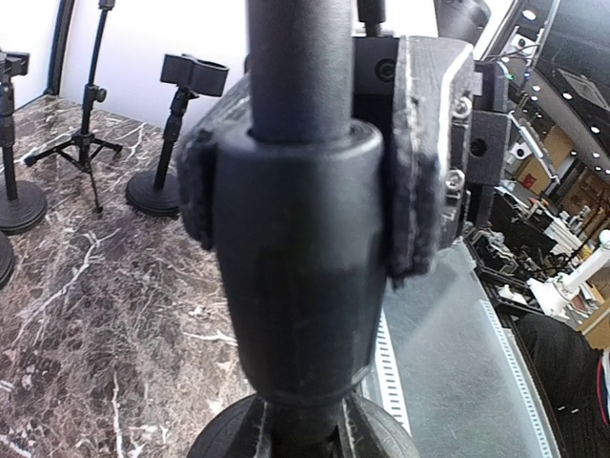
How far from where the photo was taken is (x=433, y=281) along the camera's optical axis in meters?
0.670

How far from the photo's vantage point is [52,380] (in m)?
0.239

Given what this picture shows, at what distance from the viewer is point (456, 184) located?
0.090m

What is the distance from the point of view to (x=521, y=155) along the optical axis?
732mm

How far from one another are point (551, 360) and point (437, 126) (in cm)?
91.2

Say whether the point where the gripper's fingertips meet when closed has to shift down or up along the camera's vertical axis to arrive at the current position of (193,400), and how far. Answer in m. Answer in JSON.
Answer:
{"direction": "down", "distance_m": 0.123}

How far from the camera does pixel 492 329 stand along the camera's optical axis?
2.066ft

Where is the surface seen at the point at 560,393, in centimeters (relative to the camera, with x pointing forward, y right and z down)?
(58.9, 69.4, 42.8)

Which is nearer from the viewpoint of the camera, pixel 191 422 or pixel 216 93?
pixel 191 422

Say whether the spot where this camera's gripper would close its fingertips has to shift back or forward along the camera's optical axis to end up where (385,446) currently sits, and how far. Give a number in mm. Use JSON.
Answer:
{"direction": "back", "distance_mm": 31}

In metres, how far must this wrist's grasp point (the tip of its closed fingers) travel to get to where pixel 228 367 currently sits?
0.285

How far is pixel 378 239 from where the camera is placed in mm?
41

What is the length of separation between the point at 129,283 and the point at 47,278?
0.109 m

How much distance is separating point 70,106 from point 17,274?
0.501 m

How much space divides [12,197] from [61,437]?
0.327m

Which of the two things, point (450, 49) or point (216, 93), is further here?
point (216, 93)

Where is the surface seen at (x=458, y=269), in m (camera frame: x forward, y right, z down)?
(0.771, 0.417, 0.100)

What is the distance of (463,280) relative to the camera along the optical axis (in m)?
0.736

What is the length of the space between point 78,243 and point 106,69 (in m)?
0.546

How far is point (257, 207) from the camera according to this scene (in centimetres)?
3.8

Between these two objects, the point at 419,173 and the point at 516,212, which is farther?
the point at 516,212

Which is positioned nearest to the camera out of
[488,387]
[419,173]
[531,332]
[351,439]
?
[419,173]

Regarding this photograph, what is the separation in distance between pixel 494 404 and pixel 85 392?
614 millimetres

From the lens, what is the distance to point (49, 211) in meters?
0.384

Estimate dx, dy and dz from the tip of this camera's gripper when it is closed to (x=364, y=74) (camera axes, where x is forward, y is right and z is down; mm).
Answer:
(5, 20, -105)

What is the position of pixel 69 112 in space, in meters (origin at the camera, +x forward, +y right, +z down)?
(0.582, -0.516, -0.267)

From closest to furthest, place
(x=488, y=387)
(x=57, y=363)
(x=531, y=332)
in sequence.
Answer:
1. (x=57, y=363)
2. (x=488, y=387)
3. (x=531, y=332)
